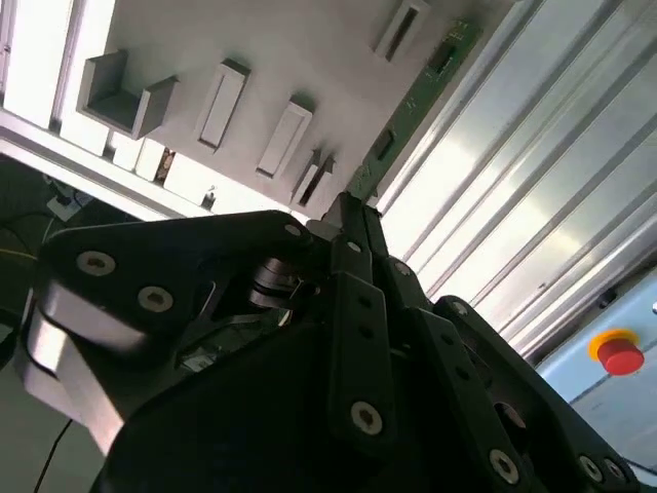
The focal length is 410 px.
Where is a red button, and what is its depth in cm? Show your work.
Location: (621, 358)
Endpoints: (613, 340), (629, 373)
Span in the image = √((629 - 613)² + (373 - 340)²) = 37 px
True span ≈ 2.8 cm
Depth = focal length · true span / span in the image = 410 · 2.8 / 37 = 31.0 cm
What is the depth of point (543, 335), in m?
0.37
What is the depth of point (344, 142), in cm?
28.0
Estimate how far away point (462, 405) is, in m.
0.07
